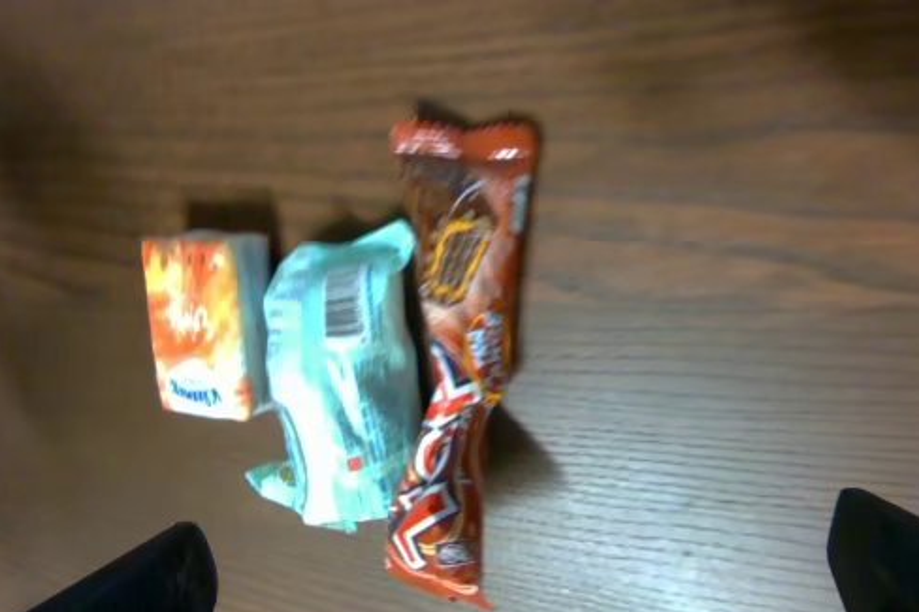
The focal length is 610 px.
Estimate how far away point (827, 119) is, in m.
0.180
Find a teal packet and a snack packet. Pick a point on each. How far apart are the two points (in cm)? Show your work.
Teal packet: pixel (339, 349), depth ≈ 20.9 cm
Snack packet: pixel (464, 166), depth ≈ 20.7 cm
Offset across the image ≈ 7.5 cm
Depth offset = 20.9 − 20.7 = 0.2 cm
Straight-line distance = √(offset across the image² + depth offset²) = √(7.5² + 0.2²) = 7.5 cm
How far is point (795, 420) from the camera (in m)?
0.199
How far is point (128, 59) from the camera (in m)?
0.270
